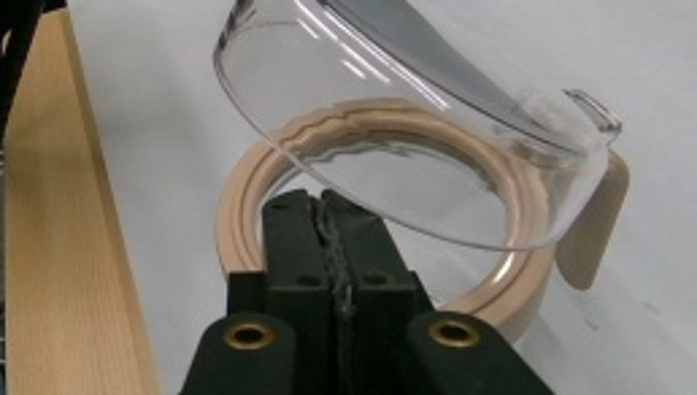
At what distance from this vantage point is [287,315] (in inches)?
3.07

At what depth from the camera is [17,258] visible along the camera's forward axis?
266mm

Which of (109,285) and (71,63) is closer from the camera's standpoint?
(109,285)

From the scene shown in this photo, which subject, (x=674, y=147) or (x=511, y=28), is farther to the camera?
(x=511, y=28)

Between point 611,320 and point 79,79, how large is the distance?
1.010 feet

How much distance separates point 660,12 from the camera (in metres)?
0.342

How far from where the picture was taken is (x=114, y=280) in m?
0.254

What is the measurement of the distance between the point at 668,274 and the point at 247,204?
15.9 cm

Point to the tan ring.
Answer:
[503,280]

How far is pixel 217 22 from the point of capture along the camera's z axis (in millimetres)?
360

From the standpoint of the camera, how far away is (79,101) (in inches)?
13.08

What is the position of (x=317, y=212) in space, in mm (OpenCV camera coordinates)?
(-6, 3, 111)

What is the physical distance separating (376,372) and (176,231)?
0.636ft

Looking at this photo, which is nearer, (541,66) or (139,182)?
(139,182)

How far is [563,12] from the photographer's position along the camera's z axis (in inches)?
13.69

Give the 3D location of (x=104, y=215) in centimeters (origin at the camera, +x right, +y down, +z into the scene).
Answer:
(-12.2, 0.9, 27.9)

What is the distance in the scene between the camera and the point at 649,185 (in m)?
0.263
